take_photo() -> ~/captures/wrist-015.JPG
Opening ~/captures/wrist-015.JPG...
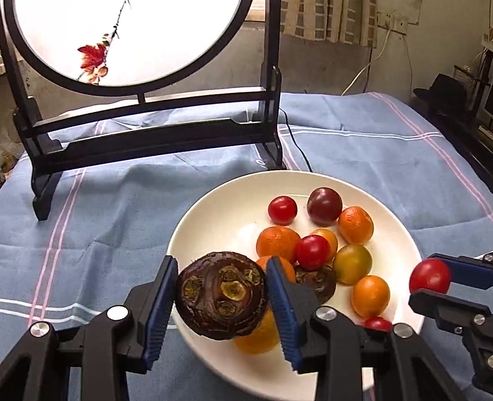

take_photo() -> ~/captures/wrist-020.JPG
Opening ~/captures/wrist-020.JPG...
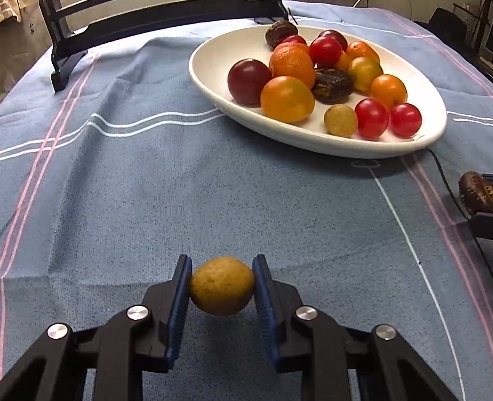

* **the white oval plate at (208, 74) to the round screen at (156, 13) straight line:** 8 in
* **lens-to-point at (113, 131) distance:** 8 in
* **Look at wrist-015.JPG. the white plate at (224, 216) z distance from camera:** 11 in
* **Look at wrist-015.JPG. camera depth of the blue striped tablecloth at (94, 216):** 12 in
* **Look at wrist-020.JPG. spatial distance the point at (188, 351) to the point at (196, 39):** 16 in
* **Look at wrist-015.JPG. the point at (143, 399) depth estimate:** 6 in
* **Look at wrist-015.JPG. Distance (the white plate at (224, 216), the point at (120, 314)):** 9 in
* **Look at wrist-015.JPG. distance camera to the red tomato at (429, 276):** 5 in
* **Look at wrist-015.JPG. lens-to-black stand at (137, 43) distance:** 10 in
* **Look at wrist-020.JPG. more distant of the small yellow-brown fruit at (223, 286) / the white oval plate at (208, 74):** The white oval plate
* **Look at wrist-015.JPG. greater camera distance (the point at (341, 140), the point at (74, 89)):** The point at (341, 140)
